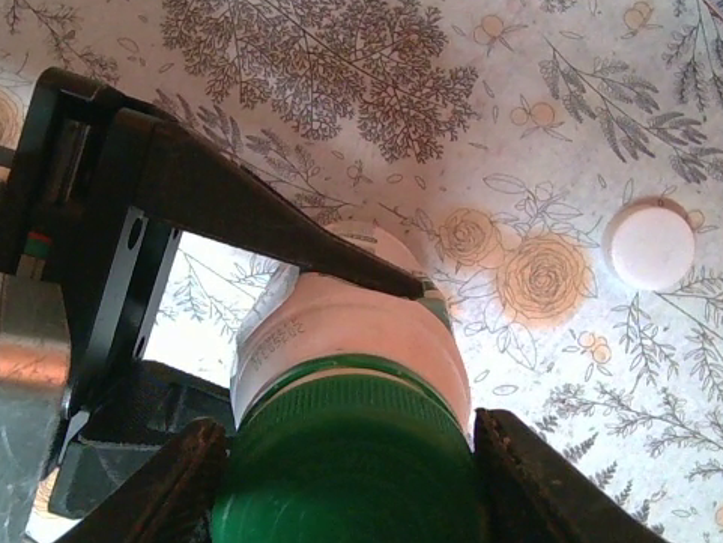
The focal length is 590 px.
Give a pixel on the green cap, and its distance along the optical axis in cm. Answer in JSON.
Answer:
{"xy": [349, 491], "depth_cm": 8.2}

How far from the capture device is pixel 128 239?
136 millimetres

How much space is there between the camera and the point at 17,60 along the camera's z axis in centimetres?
26.9

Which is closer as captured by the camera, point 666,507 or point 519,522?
point 519,522

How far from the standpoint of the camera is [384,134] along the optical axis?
0.276 meters

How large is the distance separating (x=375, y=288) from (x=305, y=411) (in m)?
0.063

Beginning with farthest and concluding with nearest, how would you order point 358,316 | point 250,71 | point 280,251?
point 250,71 → point 280,251 → point 358,316

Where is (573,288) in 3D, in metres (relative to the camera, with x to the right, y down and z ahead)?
(0.102, 0.008, 0.286)

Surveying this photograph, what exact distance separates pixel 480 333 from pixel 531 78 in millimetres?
123

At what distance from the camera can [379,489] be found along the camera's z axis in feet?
0.270

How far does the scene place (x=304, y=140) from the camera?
0.276 meters

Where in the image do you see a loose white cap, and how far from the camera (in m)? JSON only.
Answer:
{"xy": [651, 247], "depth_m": 0.273}

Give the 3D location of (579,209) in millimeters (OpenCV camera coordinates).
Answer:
(104, -30, 281)

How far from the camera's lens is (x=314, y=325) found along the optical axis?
11.2cm

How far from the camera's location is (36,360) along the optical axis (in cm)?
7.3

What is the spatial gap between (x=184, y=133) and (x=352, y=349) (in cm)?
6.4

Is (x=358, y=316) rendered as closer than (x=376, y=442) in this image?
No

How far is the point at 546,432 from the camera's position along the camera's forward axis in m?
0.294

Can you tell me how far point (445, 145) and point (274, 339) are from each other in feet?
0.614
